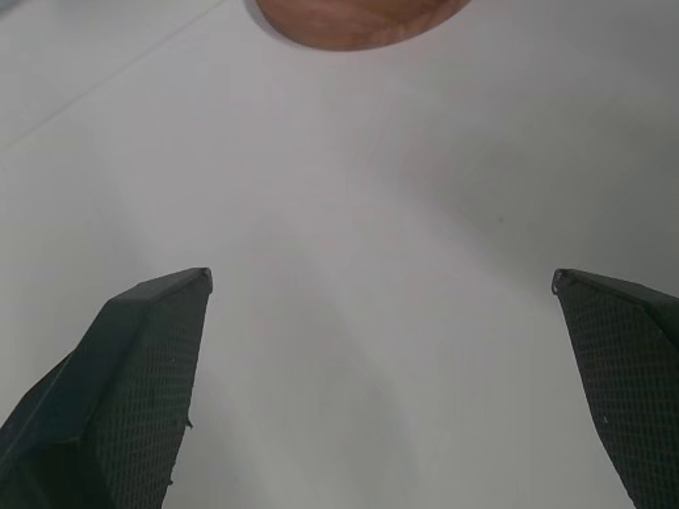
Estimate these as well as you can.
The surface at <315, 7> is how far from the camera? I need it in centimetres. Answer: 27.3
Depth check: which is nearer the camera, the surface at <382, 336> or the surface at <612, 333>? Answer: surface at <612, 333>
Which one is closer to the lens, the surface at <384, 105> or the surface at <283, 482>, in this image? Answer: surface at <283, 482>
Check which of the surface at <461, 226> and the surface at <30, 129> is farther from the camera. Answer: surface at <30, 129>
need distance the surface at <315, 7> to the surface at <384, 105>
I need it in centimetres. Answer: 7.1
